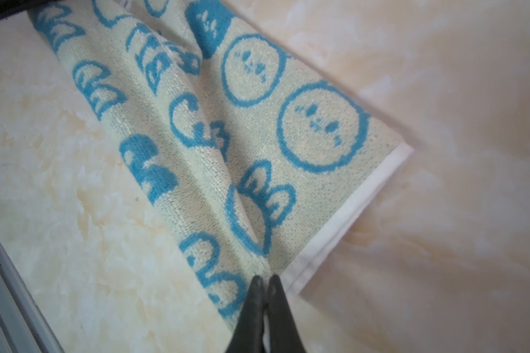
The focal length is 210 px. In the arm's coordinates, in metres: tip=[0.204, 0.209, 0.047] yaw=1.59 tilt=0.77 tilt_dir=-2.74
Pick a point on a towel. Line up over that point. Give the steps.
Towel: at (258, 159)
Spot straight below the gripper: (277, 273)
Gap right in the picture ≈ -0.010 m
Gap up in the picture ≈ 0.064 m
Picture right, in the arm's axes = (cos(yaw), sin(yaw)) = (cos(1.59), sin(1.59)) = (-0.019, 1.000)
Picture up, in the arm's axes = (-sin(yaw), cos(yaw)) = (-1.000, -0.019)
Move = gap right × picture right + gap up × picture up = -0.010 × (-0.019, 1.000) + 0.064 × (-1.000, -0.019) = (-0.064, -0.011) m
Goal = tip + move = (0.204, 0.209) + (-0.064, -0.011) = (0.140, 0.198) m
Distance to move = √((-0.064)² + (-0.011)²) = 0.065 m
Already lined up (within 0.02 m)? 0.065 ≥ 0.02, so no
